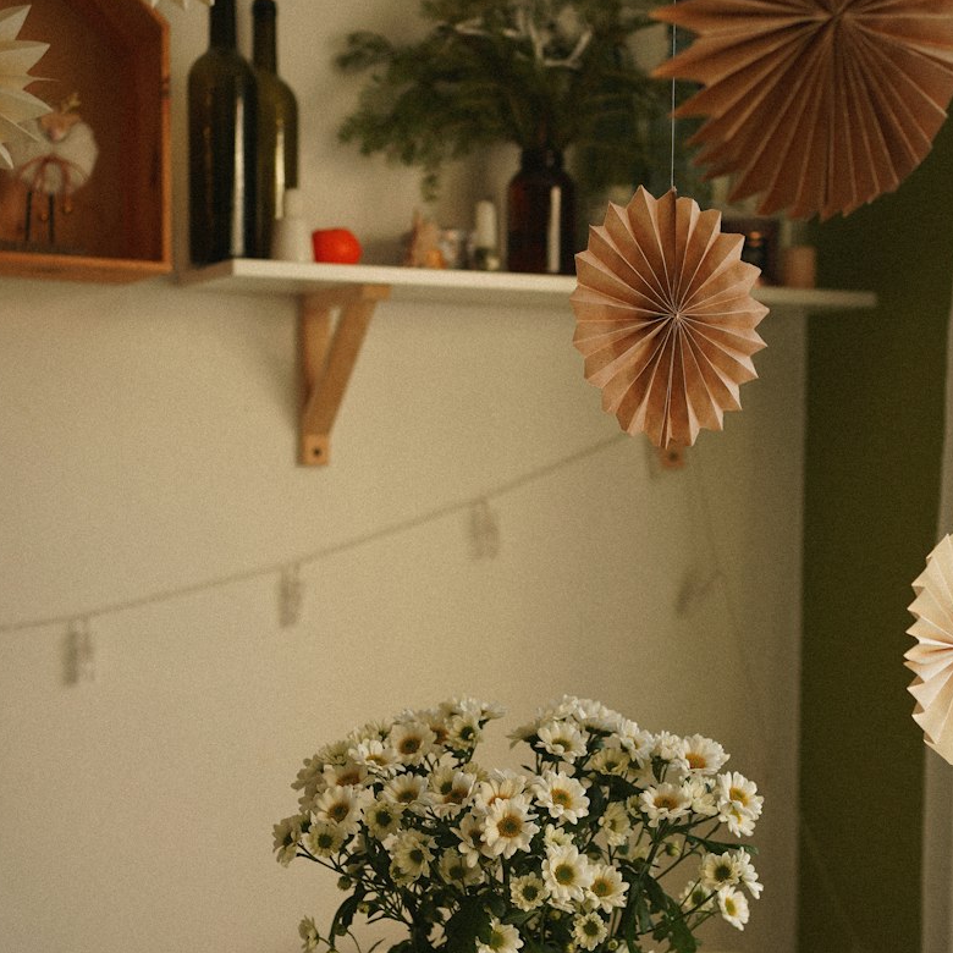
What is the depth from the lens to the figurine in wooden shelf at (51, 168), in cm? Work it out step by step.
Edges: (75, 92), (27, 244)
True size parallel to the image plane ≈ 19.7 cm
Size in the image = √((75 - 27)² + (244 - 92)²) = 159 px
Focal length ≈ 1740 px
Depth = focal length · true size / size in the image = 1740 · 19.7 / 159 = 215.6 cm
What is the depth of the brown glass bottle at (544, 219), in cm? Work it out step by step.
Edges: (542, 148), (539, 273)
True size parallel to the image plane ≈ 17.6 cm
Size in the image = √((542 - 539)² + (273 - 148)²) = 125 px
Depth = focal length · true size / size in the image = 1740 · 17.6 / 125 = 245.0 cm
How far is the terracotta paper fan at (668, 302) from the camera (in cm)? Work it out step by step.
Edges: (668, 191), (668, 450)
True size parallel to the image plane ≈ 22.0 cm
Size in the image = 450 - 191 = 259 px
Depth = focal length · true size / size in the image = 1740 · 22.0 / 259 = 147.8 cm
